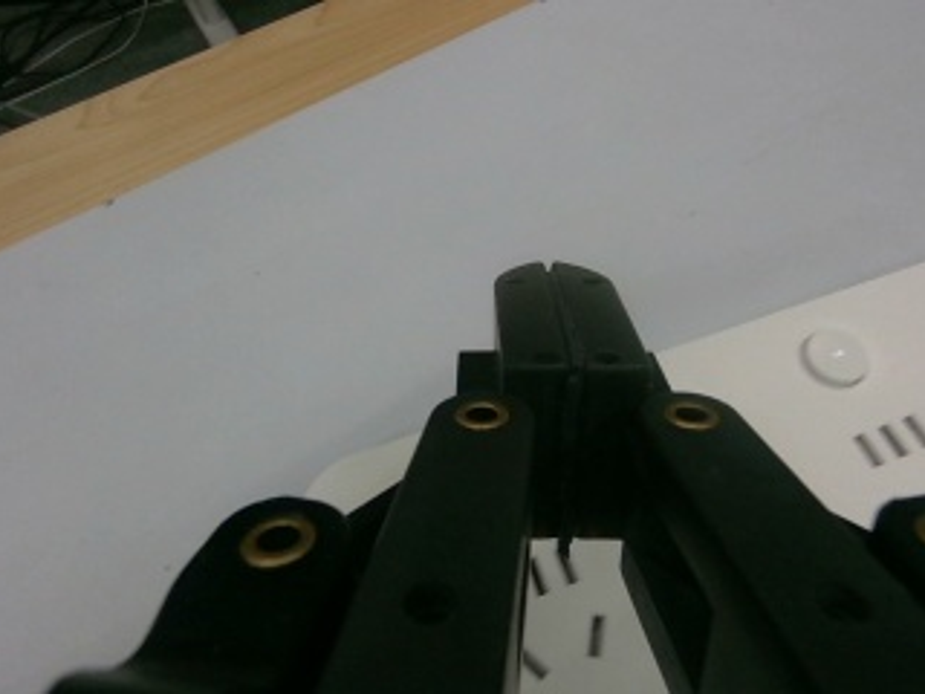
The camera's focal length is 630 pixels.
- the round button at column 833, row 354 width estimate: 14mm
